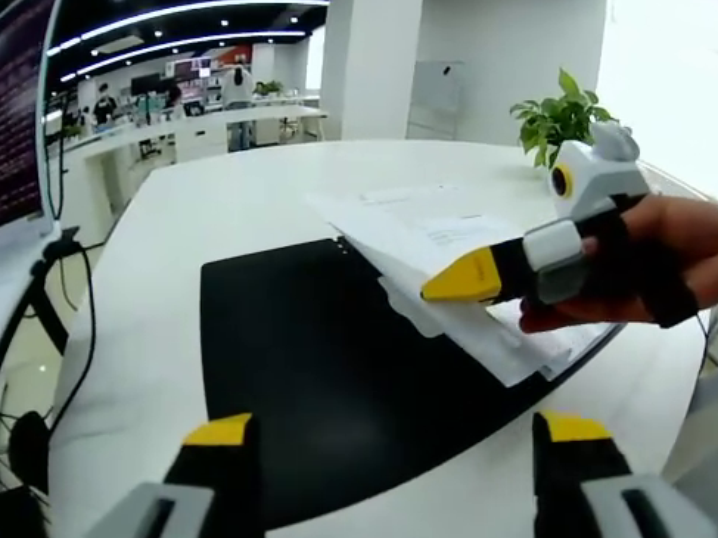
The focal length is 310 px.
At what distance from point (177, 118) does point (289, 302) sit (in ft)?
10.411

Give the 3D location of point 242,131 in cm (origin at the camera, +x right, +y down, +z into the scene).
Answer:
(-176.0, -200.4, 405.5)

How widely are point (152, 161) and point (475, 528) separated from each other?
18.818ft

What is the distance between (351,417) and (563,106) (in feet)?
3.283

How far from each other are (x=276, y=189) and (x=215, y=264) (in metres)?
0.285

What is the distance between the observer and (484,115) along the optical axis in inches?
105.77

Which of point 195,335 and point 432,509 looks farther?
point 195,335

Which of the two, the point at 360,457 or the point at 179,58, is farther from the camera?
the point at 179,58

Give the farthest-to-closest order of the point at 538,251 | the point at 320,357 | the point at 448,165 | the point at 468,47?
the point at 468,47, the point at 448,165, the point at 320,357, the point at 538,251

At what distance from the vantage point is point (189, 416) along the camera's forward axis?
19.9 cm

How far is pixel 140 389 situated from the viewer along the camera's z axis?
8.32 inches

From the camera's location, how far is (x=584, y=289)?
15.4cm

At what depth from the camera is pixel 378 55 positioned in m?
2.414

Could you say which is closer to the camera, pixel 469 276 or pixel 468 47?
pixel 469 276

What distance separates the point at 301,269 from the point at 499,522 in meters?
0.327

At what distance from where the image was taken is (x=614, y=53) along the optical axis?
135.9cm

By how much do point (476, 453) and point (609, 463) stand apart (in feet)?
0.502

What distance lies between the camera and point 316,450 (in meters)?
0.188

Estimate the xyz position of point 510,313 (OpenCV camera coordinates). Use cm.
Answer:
(15.5, 4.5, 29.0)

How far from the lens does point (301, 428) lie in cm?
20.2

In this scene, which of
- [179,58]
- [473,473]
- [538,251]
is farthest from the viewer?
[179,58]

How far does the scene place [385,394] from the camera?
9.03 inches

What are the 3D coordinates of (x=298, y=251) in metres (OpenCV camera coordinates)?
(-0.080, -0.023, 0.406)
